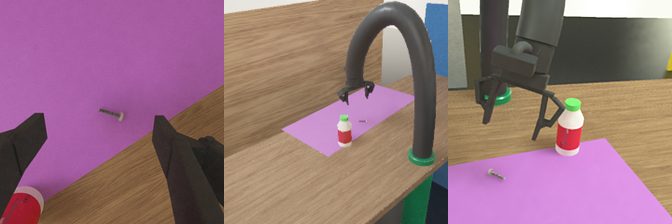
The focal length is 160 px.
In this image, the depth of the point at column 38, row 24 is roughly 206 millimeters.
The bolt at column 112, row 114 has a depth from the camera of 224 millimeters.
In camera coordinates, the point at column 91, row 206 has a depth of 239 millimeters.
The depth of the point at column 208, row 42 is 247 millimeters.
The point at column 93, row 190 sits 237 millimeters from the camera.
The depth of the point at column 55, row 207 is 230 millimeters.
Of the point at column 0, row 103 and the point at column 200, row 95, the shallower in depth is the point at column 0, row 103.
